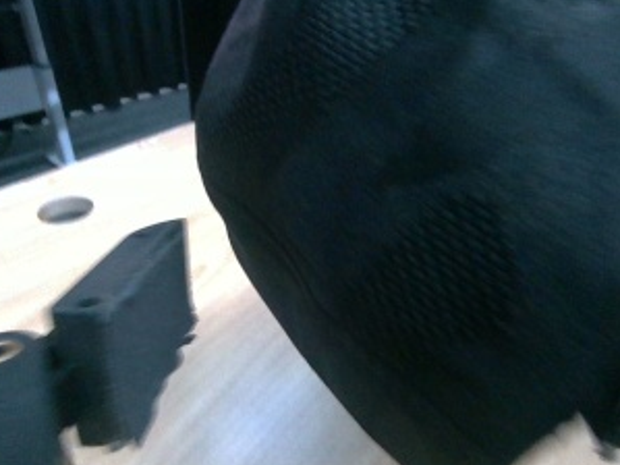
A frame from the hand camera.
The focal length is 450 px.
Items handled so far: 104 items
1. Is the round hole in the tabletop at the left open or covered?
It appears open
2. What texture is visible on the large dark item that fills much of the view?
It has patches of a fine, mesh-like woven texture.
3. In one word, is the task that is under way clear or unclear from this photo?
Unclear
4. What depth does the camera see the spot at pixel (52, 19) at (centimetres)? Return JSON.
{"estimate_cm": 191.7}
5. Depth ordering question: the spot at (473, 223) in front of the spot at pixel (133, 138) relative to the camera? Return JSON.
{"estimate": true}
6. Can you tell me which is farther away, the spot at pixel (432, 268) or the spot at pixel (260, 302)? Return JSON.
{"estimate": "spot at pixel (260, 302)"}
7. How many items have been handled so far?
104 items
